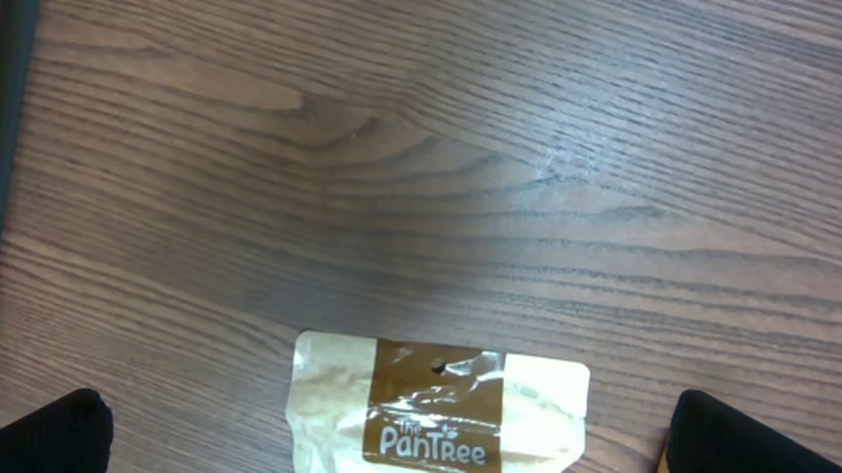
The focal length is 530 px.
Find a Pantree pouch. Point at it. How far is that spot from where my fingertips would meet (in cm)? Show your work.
Where the fingertips would meet: at (376, 420), depth ≈ 9.5 cm
Pantree pouch: at (438, 428), depth ≈ 27.1 cm
Ahead = object depth - fingertip depth = 27.1 - 9.5 = 17.6 cm
Right of the fingertips ≈ 3.0 cm
Down from the fingertips ≈ 6.6 cm
Straight-line distance = √(ahead² + right² + down²) = √(17.6² + 3.0² + 6.6²) = 19.0 cm
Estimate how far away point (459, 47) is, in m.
0.256
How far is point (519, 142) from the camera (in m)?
0.262
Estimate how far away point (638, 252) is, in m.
0.266
